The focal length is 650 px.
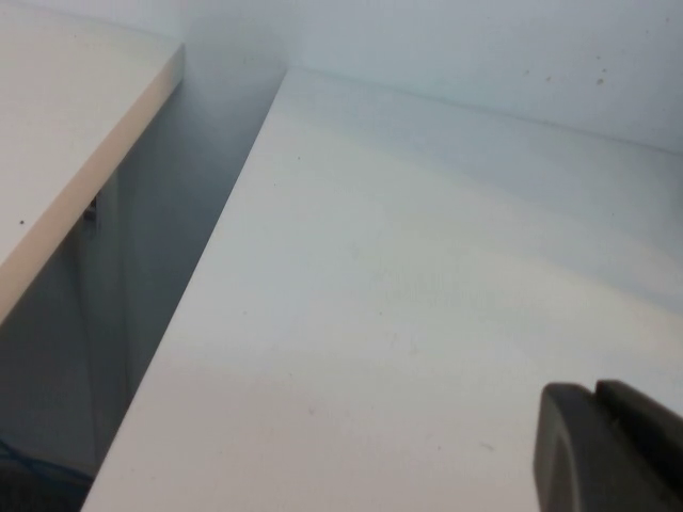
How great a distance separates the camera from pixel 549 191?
50.6 centimetres

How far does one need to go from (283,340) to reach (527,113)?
15.61 inches

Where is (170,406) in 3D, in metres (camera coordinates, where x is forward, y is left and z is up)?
(0.277, 0.071, -0.058)

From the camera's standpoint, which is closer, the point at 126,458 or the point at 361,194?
the point at 126,458

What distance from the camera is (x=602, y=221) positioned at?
1.597 ft

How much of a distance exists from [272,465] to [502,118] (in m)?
0.433

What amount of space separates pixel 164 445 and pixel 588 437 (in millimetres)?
207

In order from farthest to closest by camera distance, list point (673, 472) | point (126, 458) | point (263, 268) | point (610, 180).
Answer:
1. point (610, 180)
2. point (263, 268)
3. point (126, 458)
4. point (673, 472)

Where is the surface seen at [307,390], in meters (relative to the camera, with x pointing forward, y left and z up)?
(0.300, 0.014, -0.056)

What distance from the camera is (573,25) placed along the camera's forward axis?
21.88 inches

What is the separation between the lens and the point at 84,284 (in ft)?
2.526

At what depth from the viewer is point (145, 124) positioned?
528mm

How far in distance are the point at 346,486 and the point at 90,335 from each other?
0.652m

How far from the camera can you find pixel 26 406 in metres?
0.980

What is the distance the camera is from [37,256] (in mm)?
371

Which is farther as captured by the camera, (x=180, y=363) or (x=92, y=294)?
(x=92, y=294)

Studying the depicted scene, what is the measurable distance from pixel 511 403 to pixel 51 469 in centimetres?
98.3

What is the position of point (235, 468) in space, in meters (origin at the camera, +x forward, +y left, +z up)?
(0.261, 0.041, -0.080)

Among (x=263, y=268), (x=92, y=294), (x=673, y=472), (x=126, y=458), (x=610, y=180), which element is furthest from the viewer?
(x=92, y=294)

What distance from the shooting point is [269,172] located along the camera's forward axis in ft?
1.455

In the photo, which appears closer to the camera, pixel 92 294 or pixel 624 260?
pixel 624 260

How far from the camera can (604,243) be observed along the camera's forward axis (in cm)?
46.1

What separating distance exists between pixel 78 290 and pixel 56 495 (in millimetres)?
521
